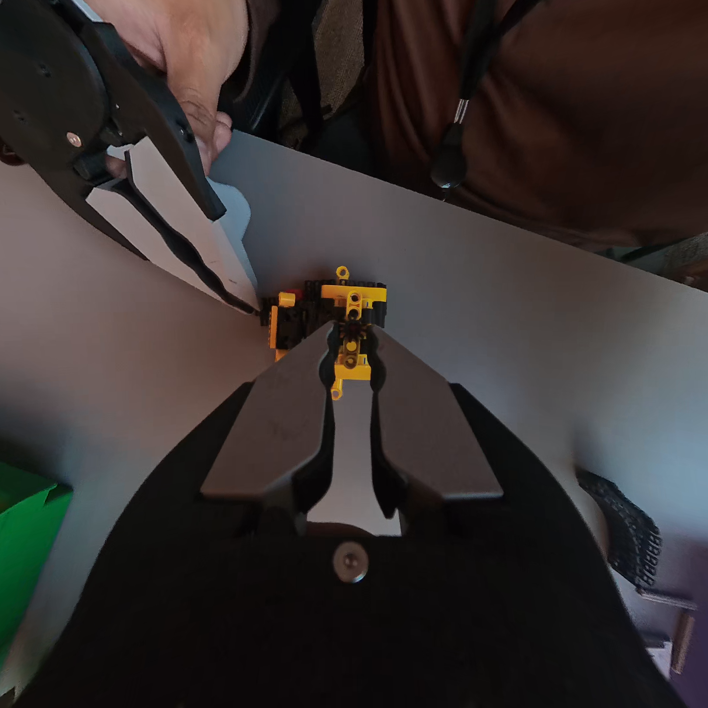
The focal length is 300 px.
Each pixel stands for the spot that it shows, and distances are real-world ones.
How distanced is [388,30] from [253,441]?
0.33m

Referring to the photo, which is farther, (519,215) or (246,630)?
(519,215)

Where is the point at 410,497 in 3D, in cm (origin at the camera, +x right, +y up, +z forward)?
(1.3, -3.3, 6.8)

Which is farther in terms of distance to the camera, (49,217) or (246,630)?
(49,217)

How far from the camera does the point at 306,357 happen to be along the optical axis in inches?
4.19

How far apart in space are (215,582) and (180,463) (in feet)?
0.10

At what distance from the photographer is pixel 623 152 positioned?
0.679 feet

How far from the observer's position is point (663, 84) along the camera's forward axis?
6.78 inches

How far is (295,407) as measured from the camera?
0.281 ft

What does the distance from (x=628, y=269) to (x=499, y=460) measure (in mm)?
243

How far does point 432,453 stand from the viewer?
73 millimetres

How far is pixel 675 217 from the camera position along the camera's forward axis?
0.23 meters

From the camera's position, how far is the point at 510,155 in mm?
246

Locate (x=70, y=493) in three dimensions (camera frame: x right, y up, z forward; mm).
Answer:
(-194, -95, 203)

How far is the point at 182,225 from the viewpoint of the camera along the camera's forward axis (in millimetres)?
159

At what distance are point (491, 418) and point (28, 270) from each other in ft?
1.02

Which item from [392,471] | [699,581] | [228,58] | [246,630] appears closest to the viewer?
[246,630]

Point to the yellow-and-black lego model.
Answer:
(329,314)
